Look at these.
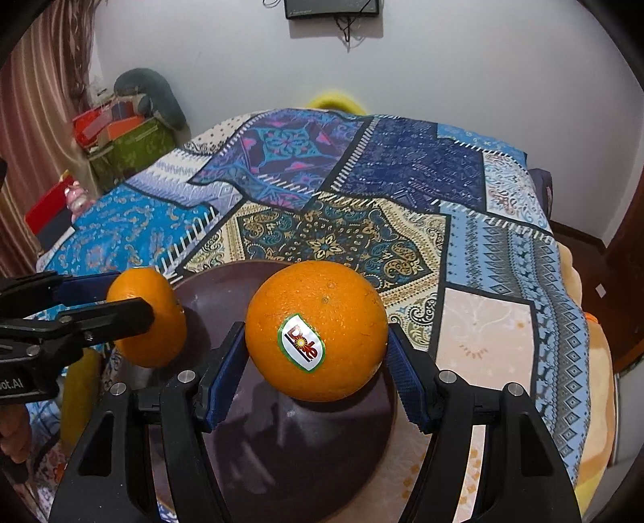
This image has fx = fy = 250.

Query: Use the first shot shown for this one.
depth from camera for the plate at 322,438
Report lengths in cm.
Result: 11.7
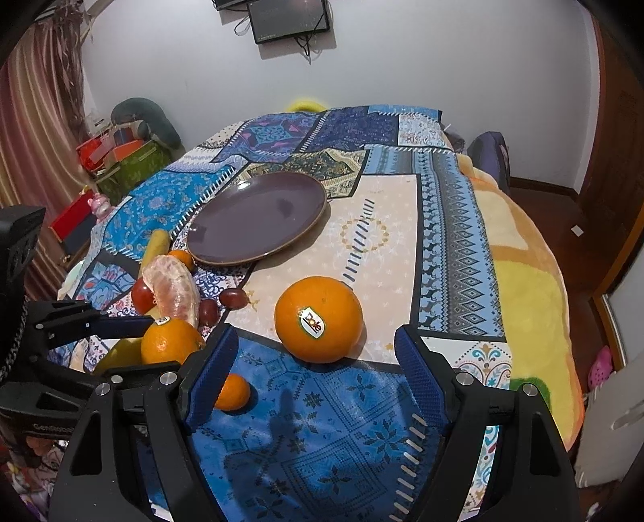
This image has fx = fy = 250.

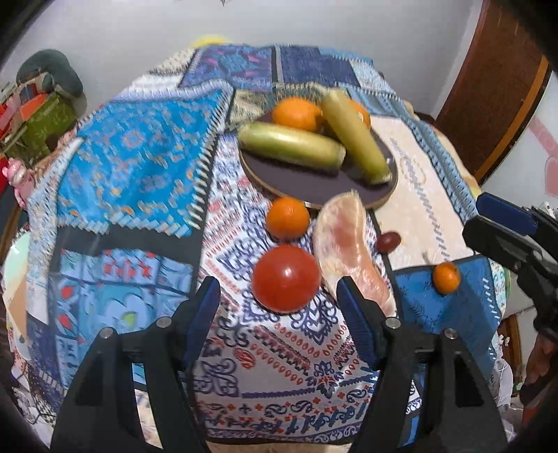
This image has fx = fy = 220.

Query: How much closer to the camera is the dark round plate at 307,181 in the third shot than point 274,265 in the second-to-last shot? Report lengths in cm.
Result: 3.4
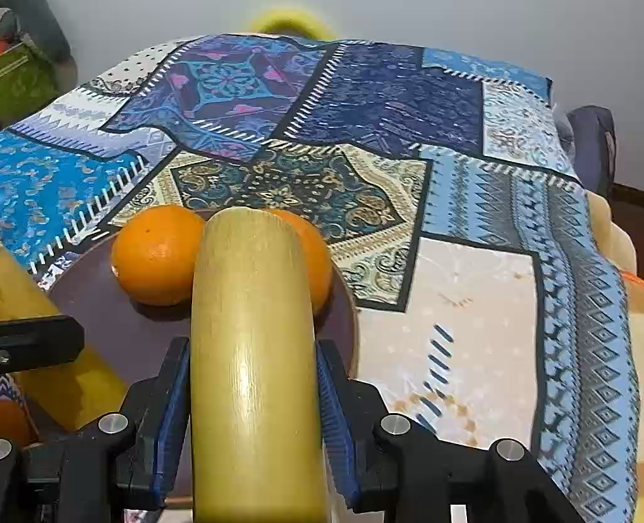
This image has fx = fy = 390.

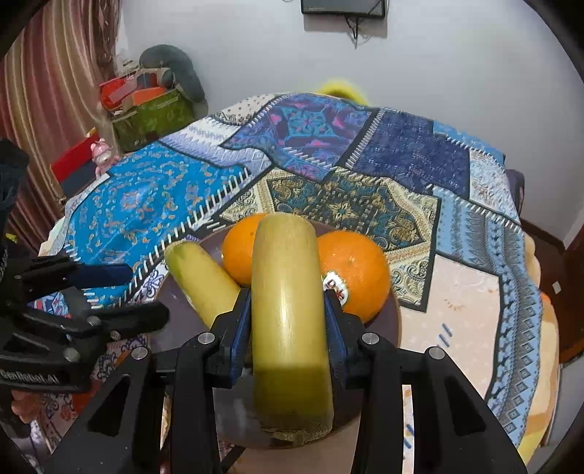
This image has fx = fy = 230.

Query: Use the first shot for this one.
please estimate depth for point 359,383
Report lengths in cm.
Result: 9.6
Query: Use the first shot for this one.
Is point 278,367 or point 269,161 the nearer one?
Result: point 278,367
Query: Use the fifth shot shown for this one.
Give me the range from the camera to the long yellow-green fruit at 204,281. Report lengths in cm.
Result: 15.2
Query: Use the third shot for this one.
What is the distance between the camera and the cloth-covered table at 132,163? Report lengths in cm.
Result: 20.2
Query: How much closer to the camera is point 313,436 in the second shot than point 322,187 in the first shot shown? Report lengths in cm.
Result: 16.7
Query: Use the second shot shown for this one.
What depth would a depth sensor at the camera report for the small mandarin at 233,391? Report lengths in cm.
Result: 14.8
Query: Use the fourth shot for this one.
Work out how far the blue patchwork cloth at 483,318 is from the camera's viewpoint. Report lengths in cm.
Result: 22.9
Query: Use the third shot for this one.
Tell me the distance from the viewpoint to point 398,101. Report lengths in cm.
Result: 41.5
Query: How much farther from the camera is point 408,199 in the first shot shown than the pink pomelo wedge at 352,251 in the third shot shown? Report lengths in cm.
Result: 11.5
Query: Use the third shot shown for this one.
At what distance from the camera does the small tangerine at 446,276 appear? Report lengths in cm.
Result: 15.8
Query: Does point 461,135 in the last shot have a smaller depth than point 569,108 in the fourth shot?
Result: Yes.
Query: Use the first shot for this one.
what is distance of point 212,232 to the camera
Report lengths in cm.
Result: 25.3
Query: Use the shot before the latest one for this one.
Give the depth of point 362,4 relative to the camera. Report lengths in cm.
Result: 102.7
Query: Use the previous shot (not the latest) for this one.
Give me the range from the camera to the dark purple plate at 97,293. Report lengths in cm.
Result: 22.0
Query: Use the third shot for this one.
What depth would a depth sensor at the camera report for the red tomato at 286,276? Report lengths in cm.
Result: 13.3
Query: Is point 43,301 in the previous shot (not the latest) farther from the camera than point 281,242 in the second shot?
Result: No.
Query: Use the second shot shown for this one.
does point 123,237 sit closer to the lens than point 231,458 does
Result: No.
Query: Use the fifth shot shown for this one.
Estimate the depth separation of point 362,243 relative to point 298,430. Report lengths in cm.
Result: 7.0
